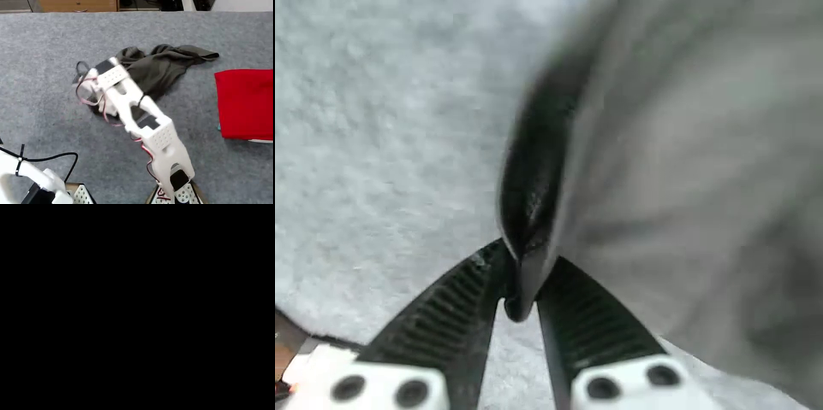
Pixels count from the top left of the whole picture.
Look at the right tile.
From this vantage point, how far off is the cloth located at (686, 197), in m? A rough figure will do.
0.11 m
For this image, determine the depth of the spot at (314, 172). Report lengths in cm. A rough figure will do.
14 cm
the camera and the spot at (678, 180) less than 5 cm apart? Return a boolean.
false
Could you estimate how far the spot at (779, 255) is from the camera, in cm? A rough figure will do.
12 cm
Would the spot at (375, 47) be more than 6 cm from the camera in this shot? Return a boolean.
true
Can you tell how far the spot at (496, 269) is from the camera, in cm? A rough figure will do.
12 cm
